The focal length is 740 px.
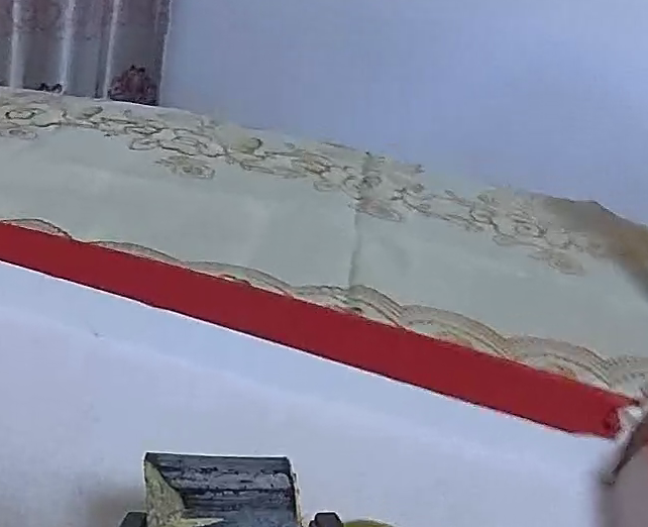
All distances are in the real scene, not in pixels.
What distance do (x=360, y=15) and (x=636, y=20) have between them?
0.40 meters

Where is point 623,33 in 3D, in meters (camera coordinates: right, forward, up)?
(0.400, 0.918, 0.309)

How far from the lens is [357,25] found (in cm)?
108.4

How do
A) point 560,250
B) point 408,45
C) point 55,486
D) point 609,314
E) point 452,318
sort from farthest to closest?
point 408,45
point 560,250
point 609,314
point 452,318
point 55,486

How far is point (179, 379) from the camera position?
0.26 metres

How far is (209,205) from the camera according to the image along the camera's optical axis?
1.348 feet

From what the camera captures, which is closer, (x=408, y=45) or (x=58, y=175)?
(x=58, y=175)

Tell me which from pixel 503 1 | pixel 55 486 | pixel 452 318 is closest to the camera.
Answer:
pixel 55 486

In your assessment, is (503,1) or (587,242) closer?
(587,242)

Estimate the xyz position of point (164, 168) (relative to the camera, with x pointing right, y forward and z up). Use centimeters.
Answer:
(-9.5, 44.6, 5.8)

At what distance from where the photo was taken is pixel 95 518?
0.19 metres

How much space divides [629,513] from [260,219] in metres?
0.25

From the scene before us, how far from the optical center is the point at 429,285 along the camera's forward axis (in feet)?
1.25

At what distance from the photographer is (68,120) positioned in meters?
0.50

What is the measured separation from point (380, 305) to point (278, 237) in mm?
73

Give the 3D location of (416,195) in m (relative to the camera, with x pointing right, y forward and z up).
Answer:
(0.062, 0.501, 0.046)

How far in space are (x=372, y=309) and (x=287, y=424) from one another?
108mm

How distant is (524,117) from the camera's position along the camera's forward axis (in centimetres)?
101.6

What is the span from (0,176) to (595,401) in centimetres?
32.3

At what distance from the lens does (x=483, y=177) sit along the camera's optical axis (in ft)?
3.50

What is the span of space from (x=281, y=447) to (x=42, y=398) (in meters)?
0.08

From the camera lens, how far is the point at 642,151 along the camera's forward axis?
955mm

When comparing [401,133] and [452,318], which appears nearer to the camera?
[452,318]
